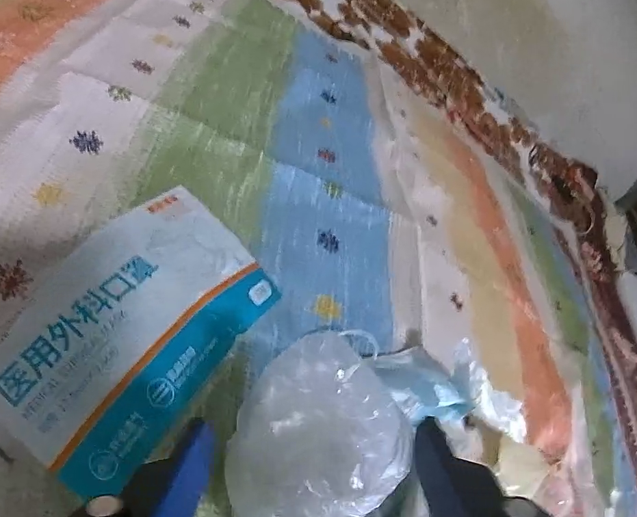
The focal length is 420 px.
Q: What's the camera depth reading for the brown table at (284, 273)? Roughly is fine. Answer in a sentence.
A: I can't find the brown table in this picture.
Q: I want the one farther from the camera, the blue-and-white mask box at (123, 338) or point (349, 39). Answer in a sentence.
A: Point (349, 39) is further.
